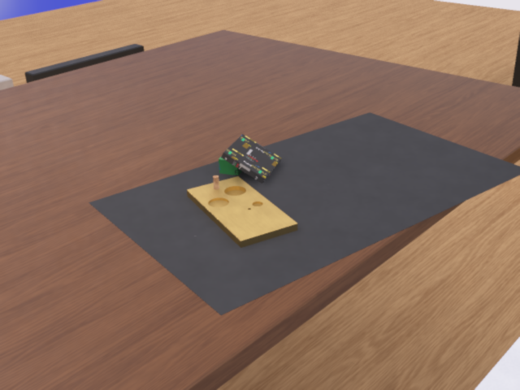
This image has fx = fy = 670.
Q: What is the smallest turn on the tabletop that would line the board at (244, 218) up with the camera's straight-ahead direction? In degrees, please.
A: Around 28°.
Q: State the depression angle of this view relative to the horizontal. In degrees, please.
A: Around 27°.
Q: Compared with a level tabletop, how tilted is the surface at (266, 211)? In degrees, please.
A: Around 0°.
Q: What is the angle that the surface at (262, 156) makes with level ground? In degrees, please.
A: Around 28°.
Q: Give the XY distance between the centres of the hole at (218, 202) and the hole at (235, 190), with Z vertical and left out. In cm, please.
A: Around 4 cm.
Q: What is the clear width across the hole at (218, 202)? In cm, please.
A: Around 3 cm.
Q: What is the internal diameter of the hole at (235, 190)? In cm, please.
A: Around 3 cm.
